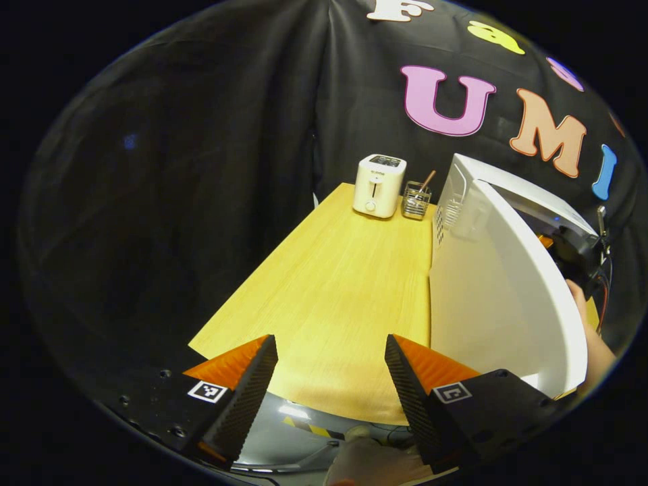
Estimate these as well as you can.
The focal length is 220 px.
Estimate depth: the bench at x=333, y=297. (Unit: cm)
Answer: 36
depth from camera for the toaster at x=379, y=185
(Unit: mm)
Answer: 535
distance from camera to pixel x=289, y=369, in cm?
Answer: 25
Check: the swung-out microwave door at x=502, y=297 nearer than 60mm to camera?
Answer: no
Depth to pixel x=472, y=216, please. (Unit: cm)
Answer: 26
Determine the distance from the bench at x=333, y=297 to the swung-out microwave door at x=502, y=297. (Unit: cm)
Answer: 27
